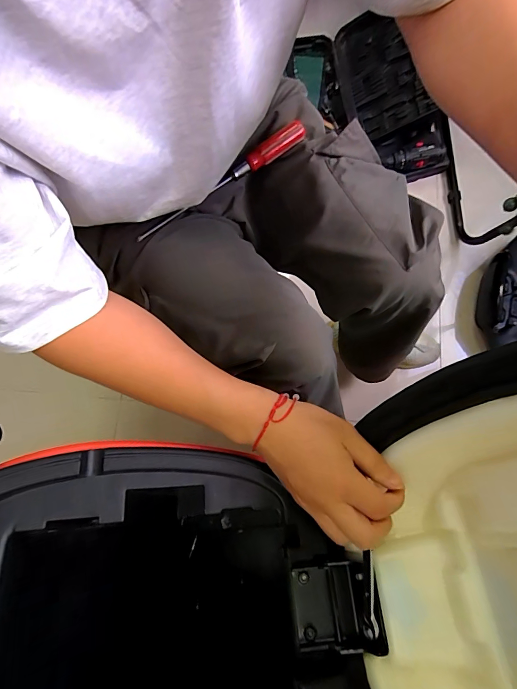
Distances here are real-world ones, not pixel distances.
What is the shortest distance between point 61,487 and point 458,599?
0.33 meters

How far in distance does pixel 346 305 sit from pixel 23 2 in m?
0.40

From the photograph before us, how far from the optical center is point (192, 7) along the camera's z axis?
23.3 centimetres

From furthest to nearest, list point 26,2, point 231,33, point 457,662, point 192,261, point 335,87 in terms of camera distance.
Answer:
1. point 335,87
2. point 192,261
3. point 457,662
4. point 231,33
5. point 26,2

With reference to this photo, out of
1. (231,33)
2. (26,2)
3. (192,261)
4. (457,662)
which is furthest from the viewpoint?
(192,261)

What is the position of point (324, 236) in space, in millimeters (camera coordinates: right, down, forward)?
(84, -137, 451)

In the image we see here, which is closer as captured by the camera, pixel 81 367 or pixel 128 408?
pixel 81 367

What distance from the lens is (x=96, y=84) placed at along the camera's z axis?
9.62 inches

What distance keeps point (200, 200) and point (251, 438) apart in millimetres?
272

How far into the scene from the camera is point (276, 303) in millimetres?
451

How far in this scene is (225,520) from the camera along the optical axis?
1.753 ft

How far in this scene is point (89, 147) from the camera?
0.26 m

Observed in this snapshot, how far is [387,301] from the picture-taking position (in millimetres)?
443

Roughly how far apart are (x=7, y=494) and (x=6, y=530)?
1.02 inches

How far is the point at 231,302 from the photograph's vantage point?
44.8 centimetres

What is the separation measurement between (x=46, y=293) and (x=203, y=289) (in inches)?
8.31

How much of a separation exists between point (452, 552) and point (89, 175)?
41.5 cm

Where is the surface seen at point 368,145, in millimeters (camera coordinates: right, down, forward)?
(145, -261, 468)

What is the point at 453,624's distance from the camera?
0.930 ft

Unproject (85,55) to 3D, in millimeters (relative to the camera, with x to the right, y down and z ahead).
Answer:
(-104, -175, 216)

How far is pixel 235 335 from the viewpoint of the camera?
43.9 cm

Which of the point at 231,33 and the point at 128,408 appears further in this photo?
the point at 128,408

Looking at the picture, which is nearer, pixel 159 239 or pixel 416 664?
pixel 416 664
